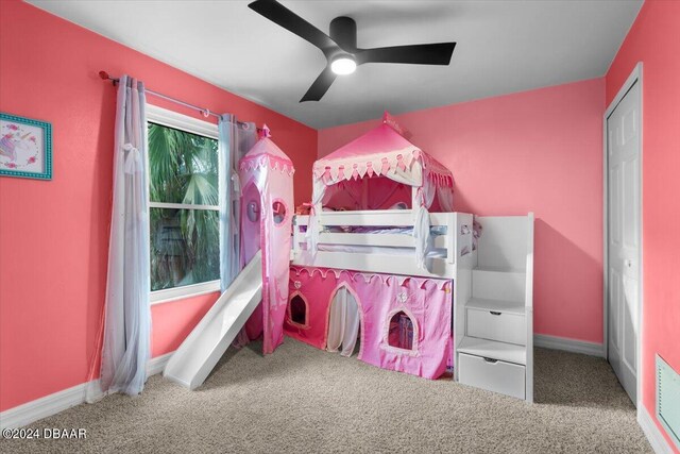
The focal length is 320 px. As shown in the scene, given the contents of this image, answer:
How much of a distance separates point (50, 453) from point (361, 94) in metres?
3.59

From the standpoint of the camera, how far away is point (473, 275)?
303 centimetres

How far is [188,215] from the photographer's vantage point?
120 inches

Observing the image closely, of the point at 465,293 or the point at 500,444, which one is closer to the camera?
the point at 500,444

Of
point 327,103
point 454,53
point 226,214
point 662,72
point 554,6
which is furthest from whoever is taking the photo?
point 327,103

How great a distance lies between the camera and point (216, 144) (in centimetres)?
325

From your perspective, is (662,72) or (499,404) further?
(499,404)

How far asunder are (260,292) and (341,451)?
154 cm

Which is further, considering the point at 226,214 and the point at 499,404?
the point at 226,214

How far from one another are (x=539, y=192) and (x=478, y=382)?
78.1 inches

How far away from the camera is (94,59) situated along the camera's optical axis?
2.28 meters

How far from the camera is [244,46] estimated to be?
2482 mm

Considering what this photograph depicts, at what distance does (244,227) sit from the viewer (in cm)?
329

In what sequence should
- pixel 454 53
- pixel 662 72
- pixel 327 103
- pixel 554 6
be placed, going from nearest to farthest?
pixel 662 72 < pixel 554 6 < pixel 454 53 < pixel 327 103

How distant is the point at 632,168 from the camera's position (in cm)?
222

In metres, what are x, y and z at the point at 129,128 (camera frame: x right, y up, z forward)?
(-1.56, 0.73, 2.36)

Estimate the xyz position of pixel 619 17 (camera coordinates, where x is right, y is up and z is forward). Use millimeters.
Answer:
(1853, 1385, 2109)

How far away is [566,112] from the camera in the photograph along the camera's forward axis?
10.1ft

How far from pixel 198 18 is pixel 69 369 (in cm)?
253

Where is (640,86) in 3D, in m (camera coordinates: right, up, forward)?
(1.89, 0.88, 2.01)

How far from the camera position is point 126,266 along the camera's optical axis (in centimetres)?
234

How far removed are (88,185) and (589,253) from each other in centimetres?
424

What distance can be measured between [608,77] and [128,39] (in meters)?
4.01
